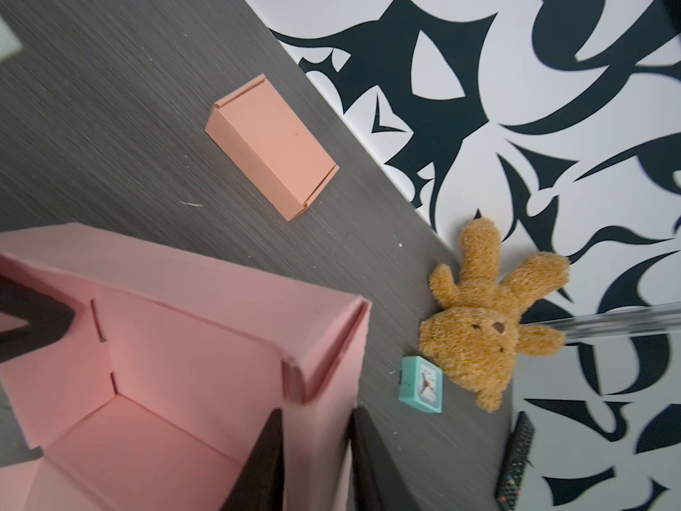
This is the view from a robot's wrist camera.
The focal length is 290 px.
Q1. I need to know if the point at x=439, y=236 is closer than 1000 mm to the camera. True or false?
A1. True

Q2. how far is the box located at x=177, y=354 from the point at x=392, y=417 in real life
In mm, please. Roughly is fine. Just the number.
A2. 347

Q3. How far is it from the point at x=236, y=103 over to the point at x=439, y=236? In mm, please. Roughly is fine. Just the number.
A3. 501

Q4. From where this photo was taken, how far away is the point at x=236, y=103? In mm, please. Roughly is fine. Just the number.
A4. 337

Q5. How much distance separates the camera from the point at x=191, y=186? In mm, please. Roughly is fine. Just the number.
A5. 314

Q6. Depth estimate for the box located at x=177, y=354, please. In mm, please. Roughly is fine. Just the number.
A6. 133

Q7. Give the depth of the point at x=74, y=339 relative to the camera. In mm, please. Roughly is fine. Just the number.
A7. 141

